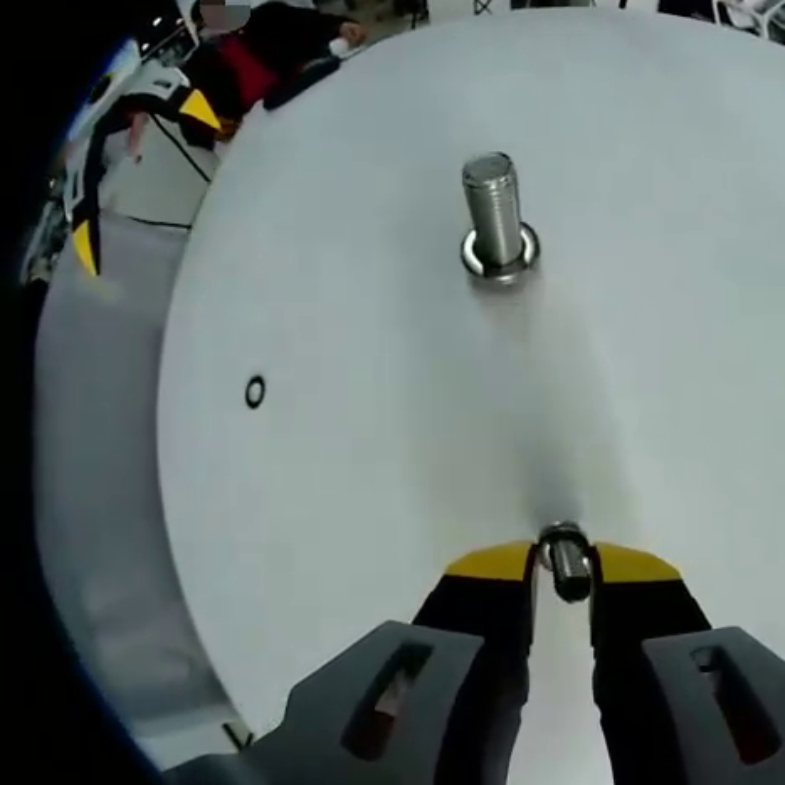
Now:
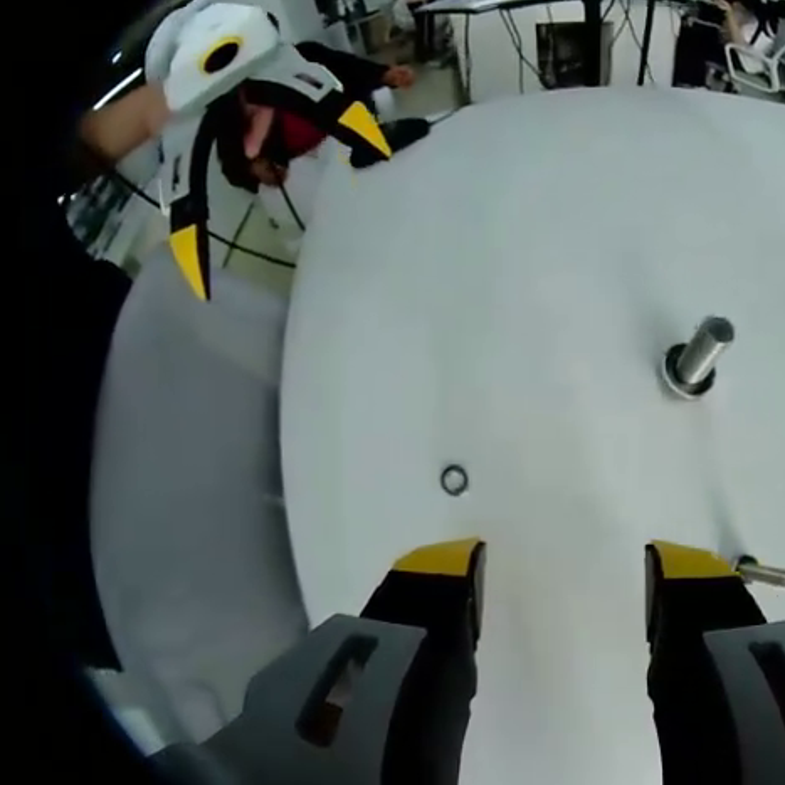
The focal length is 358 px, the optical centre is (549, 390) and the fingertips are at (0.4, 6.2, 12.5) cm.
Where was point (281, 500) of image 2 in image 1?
[155, 447]
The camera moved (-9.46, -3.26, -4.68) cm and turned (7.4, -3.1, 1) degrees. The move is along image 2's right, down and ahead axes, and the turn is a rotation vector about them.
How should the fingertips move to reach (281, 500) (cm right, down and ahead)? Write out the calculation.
Same point in image 1: (155, 447)
Lens distortion: too large to triangulate
Depth by eye: about 20.6 cm
Right of the camera: about -20.3 cm
Down from the camera: about 8.3 cm
From the fingertips = (right, down, depth) - fingertips = (-20.3, 8.3, 20.6) - (0.4, 6.2, 12.5) = (-20.7, 2.1, 8.1) cm
Would closing now pinch that exact spot? no
